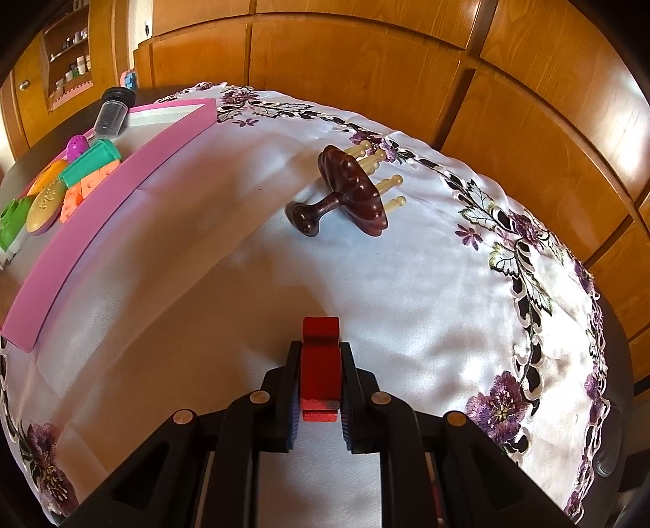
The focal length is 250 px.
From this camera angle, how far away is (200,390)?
99mm

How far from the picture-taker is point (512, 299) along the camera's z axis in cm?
16.4

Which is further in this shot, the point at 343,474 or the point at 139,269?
the point at 139,269

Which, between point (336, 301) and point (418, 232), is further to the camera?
point (418, 232)

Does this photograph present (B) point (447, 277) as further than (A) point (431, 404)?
Yes

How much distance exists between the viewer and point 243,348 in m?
0.115

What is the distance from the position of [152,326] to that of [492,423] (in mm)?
203

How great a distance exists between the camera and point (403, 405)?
0.075 m

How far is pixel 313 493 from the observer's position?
0.083 m

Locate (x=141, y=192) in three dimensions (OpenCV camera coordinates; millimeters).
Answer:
(-144, -74, 155)

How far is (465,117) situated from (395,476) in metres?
0.417

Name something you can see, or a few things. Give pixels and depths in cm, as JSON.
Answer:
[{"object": "tray", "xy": [121, 174], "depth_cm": 12.9}, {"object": "cloth", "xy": [243, 284], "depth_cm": 13.2}, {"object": "dark wooden massager", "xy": [349, 190], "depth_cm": 13.0}, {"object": "red block", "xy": [320, 365], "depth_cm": 9.7}]

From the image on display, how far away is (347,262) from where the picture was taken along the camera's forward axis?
0.504 feet

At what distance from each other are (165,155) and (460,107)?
38.5cm

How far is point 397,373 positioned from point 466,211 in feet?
0.598

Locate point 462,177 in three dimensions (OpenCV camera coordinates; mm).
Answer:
(174, -130, 247)

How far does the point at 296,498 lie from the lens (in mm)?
80

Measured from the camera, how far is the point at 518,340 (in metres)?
0.144
